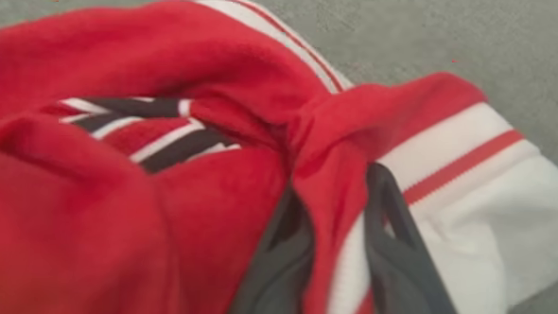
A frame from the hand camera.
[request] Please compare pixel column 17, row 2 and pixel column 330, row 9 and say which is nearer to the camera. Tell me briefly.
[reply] pixel column 17, row 2
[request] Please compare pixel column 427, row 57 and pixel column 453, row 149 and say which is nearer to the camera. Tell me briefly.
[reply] pixel column 453, row 149
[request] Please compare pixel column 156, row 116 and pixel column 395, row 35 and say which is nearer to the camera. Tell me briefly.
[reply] pixel column 156, row 116
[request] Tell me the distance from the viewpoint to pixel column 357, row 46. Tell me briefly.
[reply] 24.3 centimeters or so.
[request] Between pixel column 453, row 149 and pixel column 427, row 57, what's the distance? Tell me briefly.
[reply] The distance is about 16.1 centimeters.
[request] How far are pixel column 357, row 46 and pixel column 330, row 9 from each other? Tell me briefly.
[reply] 3.4 centimeters or so.
